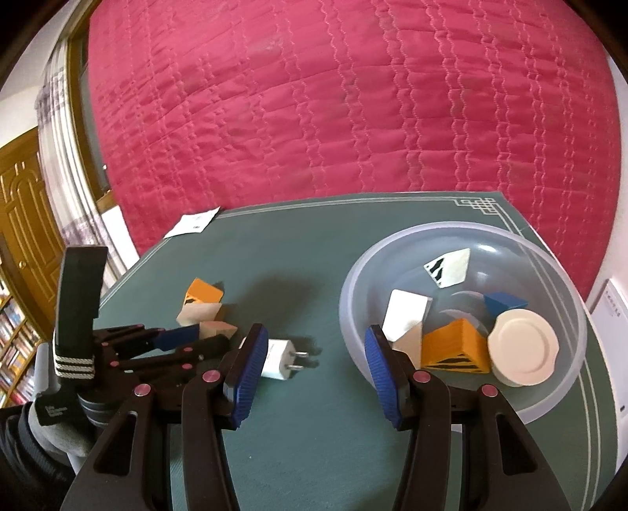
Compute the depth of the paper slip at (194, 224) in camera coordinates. approx. 0.530 metres
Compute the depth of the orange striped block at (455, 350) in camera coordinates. approx. 0.133 metres
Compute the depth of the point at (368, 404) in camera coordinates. approx. 0.145 metres
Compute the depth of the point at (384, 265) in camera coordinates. approx. 0.233 metres
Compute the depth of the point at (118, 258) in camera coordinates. approx. 1.562 metres
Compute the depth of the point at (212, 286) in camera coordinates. approx. 0.282 metres
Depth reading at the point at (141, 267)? approx. 0.429 metres
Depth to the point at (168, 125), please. approx. 0.480 metres
